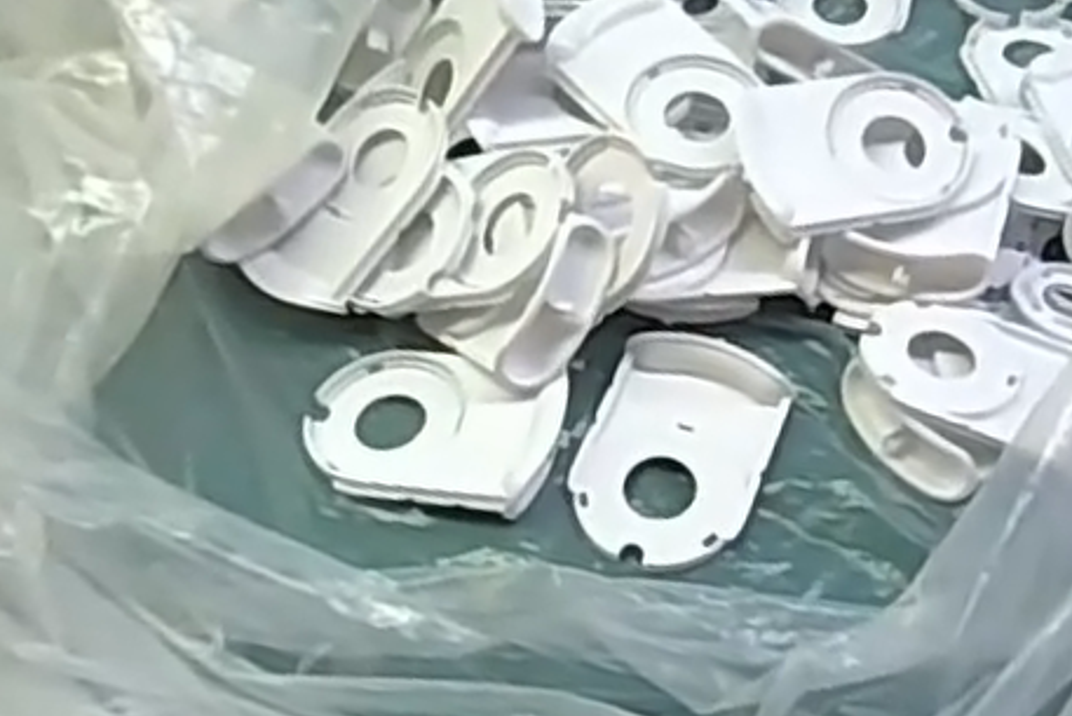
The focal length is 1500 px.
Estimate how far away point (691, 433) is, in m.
0.482
